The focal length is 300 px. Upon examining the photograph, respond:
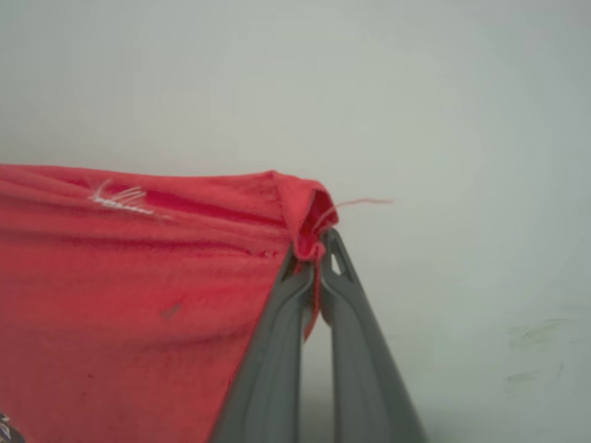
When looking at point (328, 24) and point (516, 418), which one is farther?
point (516, 418)

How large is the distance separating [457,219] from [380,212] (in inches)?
3.50

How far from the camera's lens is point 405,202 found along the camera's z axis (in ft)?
1.074

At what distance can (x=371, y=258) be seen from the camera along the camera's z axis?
14.09 inches

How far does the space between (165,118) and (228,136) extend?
6.5 centimetres

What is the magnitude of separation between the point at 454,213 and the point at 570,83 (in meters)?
0.199

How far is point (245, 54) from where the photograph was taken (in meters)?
0.324

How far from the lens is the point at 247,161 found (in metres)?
0.321

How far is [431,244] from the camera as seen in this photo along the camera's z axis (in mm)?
345

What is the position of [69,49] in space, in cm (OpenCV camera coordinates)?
(-24.8, -18.9, 33.2)

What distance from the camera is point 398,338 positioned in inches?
15.94

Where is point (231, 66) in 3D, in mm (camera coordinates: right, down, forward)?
(-67, -164, 320)

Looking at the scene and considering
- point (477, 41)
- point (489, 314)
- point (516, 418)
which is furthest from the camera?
point (516, 418)

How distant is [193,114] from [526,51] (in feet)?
1.203

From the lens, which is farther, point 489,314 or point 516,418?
point 516,418

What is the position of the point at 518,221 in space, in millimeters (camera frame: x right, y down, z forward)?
(256, 0, 327)

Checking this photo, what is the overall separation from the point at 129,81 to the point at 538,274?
52.5cm

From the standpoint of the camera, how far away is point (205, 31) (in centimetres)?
33.3

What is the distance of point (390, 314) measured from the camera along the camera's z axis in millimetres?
388

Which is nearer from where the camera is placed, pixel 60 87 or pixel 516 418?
pixel 60 87

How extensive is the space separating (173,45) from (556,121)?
0.441 m

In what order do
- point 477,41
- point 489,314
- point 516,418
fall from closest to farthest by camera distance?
point 477,41 < point 489,314 < point 516,418

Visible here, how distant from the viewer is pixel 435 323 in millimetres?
390
